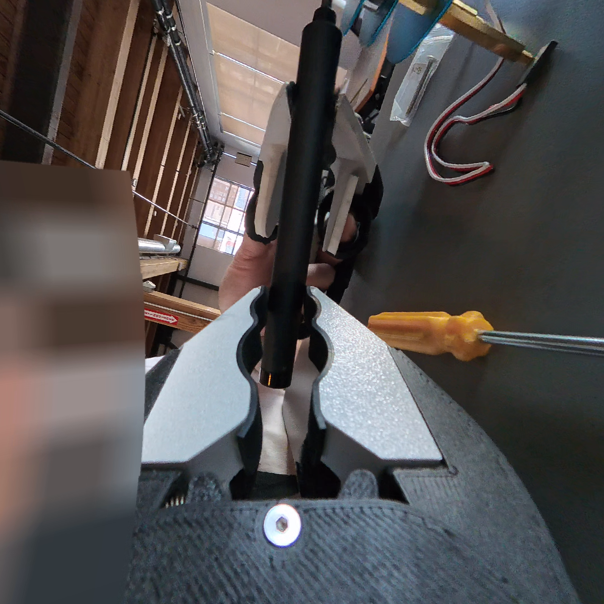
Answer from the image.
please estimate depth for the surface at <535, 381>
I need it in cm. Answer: 9.3
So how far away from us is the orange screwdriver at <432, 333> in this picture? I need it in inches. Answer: 4.6
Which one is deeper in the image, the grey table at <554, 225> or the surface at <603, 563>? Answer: grey table at <554, 225>
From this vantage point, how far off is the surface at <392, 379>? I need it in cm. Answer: 8.4
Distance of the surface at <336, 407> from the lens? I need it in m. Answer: 0.075
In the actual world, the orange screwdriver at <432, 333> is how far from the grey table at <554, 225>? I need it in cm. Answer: 5.0
